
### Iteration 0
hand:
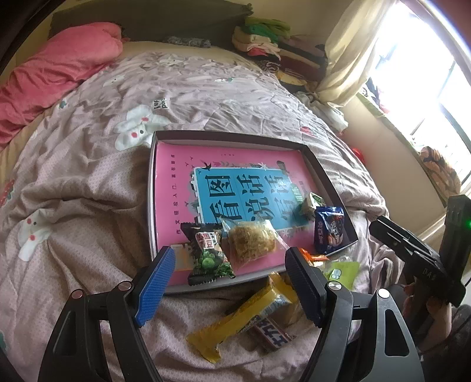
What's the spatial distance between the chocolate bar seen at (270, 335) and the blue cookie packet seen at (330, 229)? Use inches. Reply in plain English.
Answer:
The chocolate bar seen at (270, 335) and the blue cookie packet seen at (330, 229) sit about 6.4 inches from each other.
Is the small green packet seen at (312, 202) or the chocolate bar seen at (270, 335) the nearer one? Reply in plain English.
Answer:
The nearer to the camera, of the small green packet seen at (312, 202) and the chocolate bar seen at (270, 335), is the chocolate bar.

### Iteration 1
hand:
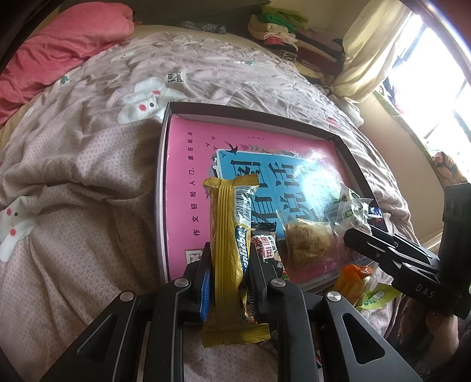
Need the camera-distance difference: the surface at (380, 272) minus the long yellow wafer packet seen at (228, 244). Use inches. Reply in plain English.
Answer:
The additional distance from the camera to the surface at (380, 272), beyond the long yellow wafer packet seen at (228, 244), is 4.1 inches.
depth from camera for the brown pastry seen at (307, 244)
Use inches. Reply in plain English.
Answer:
The distance between the lens and the brown pastry seen at (307, 244) is 5.8 inches.
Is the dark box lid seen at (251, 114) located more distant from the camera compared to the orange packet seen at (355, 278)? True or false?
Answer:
True.
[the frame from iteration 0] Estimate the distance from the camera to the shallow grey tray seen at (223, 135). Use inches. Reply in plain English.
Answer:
The shallow grey tray seen at (223, 135) appears at a camera distance of 11.7 inches.
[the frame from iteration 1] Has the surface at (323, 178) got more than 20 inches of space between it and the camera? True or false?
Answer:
False.
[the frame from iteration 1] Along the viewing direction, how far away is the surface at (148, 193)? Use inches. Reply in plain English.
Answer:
The surface at (148, 193) has a depth from the camera of 5.4 inches.
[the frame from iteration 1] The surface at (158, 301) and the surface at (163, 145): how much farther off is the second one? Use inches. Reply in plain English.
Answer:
The range offset of the surface at (163, 145) beyond the surface at (158, 301) is 3.9 inches.
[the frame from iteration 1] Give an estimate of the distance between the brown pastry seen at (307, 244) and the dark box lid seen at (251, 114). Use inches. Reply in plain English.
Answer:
A string stretched from the brown pastry seen at (307, 244) to the dark box lid seen at (251, 114) would measure 7.4 inches.
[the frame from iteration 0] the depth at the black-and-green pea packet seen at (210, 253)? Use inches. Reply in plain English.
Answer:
The black-and-green pea packet seen at (210, 253) lies at roughly 6.8 inches from the camera.
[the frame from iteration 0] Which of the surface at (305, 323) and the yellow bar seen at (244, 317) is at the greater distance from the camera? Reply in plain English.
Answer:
As for the surface at (305, 323) and the yellow bar seen at (244, 317), the farther away is the surface at (305, 323).
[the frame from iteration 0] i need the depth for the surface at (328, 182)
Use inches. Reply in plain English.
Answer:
Seen from the camera, the surface at (328, 182) lies at a depth of 12.3 inches.
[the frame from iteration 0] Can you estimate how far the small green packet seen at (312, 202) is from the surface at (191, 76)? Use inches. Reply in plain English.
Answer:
Taking depth into account, the surface at (191, 76) and the small green packet seen at (312, 202) are 22.4 inches apart.
